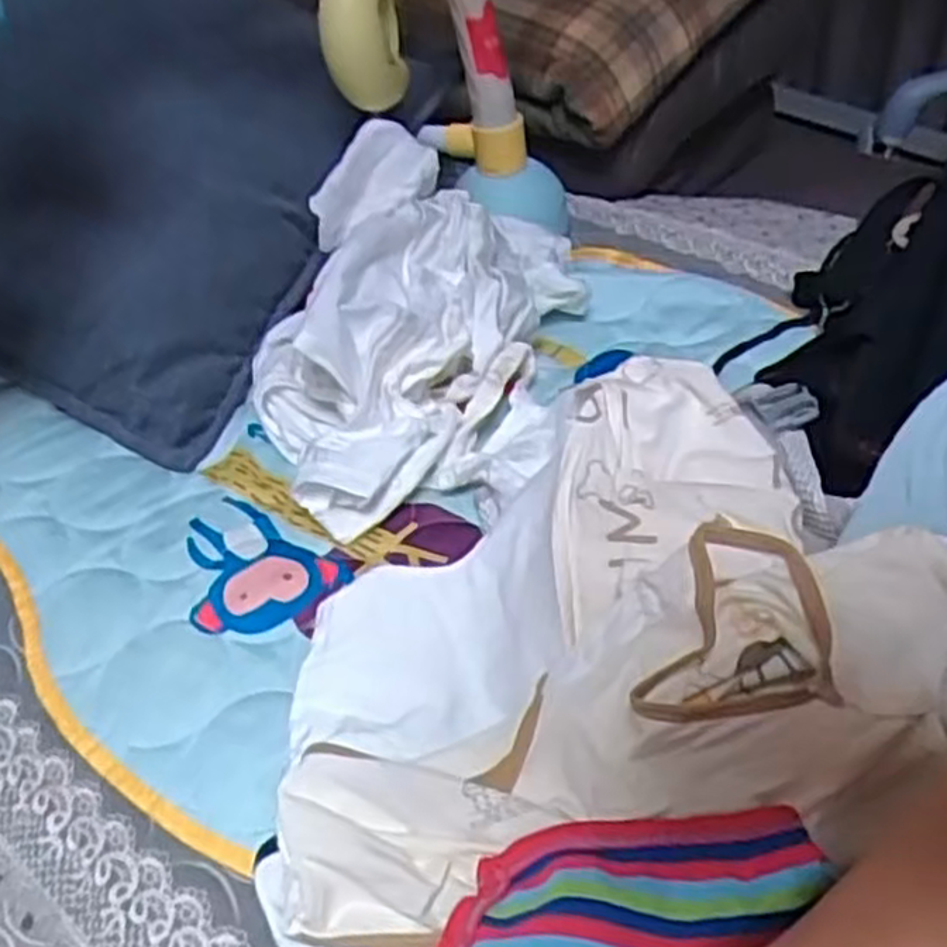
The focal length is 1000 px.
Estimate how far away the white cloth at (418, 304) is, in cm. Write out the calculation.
Edge pixels: (437, 152), (311, 516)
Actual span: about 24.6 cm
Apparent span = sqrt((437 - 311)^2 + (516 - 152)^2) = 385 px
Depth = focal length * actual span / apparent span = 1000 * 24.6 / 385 = 63.9 cm
